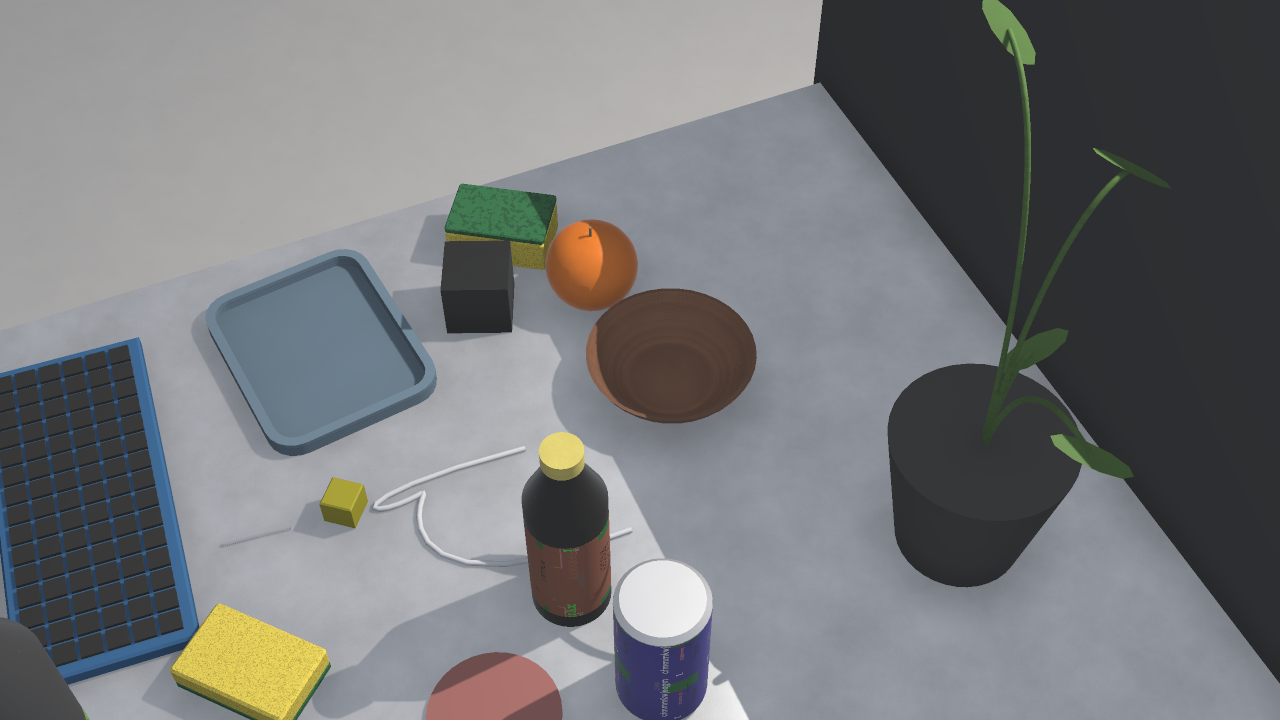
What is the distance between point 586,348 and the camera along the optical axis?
1254 mm

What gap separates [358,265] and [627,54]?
1340 mm

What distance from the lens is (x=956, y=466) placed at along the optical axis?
3.529 ft

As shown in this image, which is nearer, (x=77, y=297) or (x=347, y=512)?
(x=347, y=512)

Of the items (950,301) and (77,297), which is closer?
(950,301)

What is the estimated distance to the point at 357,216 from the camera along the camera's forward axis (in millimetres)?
2361

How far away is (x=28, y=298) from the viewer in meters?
2.26

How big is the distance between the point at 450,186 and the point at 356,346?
44.57 inches

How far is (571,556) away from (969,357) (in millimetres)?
424

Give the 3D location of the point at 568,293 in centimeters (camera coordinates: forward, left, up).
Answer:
(128.9, 6.0, 5.6)

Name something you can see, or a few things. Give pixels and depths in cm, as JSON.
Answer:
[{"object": "keyboard", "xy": [90, 514], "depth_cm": 117.9}, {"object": "can", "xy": [662, 639], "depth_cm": 99.4}]

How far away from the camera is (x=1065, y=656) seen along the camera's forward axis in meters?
1.12

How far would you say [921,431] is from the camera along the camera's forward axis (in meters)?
1.09

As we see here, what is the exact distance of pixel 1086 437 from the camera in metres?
1.24

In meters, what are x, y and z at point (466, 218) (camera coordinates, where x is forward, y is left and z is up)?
(1.343, 0.152, 0.124)

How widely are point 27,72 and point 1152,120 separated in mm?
2082

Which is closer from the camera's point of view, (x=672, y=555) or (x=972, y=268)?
(x=672, y=555)

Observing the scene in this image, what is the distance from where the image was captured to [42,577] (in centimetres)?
114.4
